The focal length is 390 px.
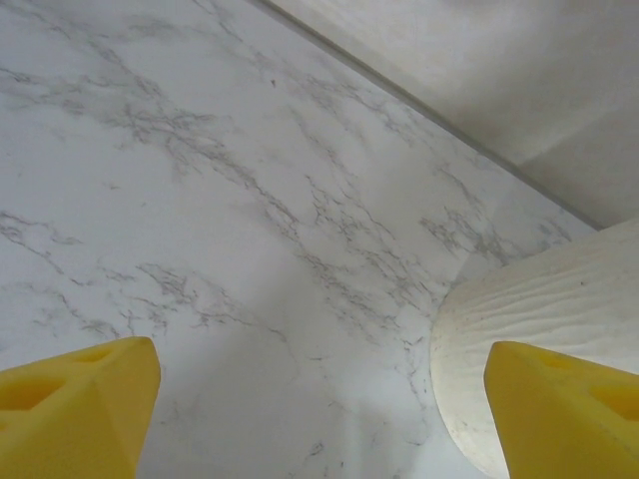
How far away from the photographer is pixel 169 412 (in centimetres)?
27.3

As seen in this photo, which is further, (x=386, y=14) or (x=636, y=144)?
(x=636, y=144)

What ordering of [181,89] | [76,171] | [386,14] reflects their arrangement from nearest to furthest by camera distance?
[76,171] < [181,89] < [386,14]

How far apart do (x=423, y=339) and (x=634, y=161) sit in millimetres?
465

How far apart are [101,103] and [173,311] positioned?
18.3cm

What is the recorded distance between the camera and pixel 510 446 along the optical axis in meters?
0.084

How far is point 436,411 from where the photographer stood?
38.8 centimetres

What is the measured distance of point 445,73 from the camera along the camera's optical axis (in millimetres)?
517

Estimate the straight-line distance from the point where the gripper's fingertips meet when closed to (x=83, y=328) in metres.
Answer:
0.236

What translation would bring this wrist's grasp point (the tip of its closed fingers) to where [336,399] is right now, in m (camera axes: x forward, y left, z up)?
(0.245, -0.015, -0.112)

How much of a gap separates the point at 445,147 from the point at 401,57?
134mm

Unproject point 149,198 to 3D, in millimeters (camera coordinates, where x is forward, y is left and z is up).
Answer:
(315, 137, 32)

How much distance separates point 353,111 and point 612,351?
0.349 metres

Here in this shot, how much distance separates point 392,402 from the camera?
36.6 cm

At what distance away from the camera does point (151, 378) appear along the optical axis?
0.093 meters

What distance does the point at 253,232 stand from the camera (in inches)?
13.84

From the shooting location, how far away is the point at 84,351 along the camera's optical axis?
0.084 m

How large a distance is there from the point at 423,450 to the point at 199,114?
38.1 centimetres

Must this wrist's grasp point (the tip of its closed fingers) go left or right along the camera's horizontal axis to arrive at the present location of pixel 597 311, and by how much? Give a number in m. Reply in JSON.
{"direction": "right", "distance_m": 0.193}

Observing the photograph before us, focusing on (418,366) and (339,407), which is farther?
(418,366)

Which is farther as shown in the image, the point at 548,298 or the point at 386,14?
the point at 386,14

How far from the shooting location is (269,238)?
0.358 metres

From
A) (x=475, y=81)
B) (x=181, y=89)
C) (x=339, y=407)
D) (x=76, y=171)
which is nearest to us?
(x=76, y=171)

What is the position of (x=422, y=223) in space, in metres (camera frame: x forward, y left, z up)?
(0.467, -0.125, 0.018)

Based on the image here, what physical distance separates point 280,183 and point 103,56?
18.8 centimetres

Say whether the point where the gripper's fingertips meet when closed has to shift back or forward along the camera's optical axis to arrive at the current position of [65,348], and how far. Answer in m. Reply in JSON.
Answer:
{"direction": "forward", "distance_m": 0.161}

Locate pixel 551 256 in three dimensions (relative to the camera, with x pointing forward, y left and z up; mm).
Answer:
(345, -207, -17)
